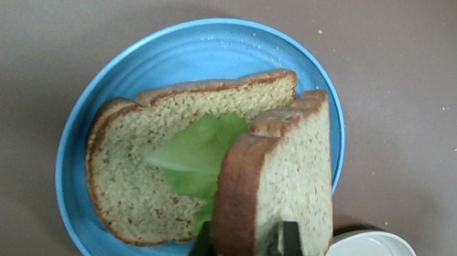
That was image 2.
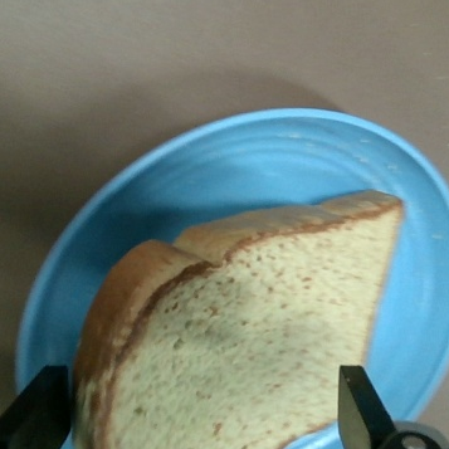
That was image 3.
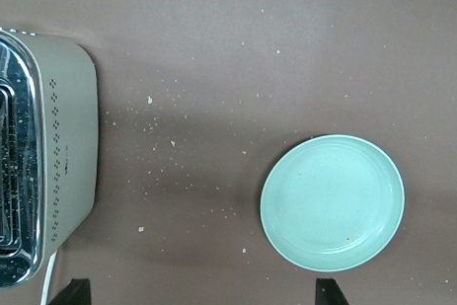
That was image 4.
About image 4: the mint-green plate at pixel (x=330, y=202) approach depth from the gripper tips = 14.7 inches
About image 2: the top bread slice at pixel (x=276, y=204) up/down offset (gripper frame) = up 1.0 inches
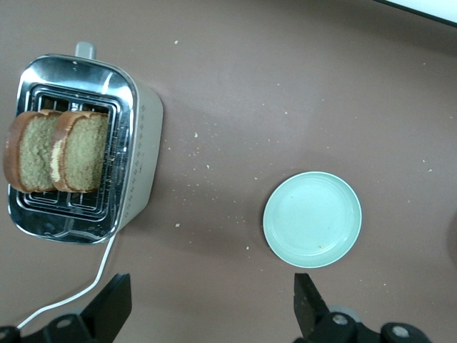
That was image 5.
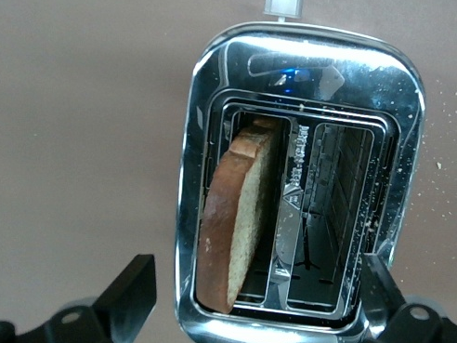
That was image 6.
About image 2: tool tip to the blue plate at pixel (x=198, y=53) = 4.9 inches
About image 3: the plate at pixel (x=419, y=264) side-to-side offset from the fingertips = right 3.8 inches
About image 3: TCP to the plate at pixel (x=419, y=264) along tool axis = 2.7 inches
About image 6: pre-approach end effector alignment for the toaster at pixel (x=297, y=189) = right 0.8 inches, up 0.6 inches
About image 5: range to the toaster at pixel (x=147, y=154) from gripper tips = 12.8 inches
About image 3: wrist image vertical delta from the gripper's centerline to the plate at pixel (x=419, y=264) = up 0.9 inches
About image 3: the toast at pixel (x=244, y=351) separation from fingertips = 0.6 inches
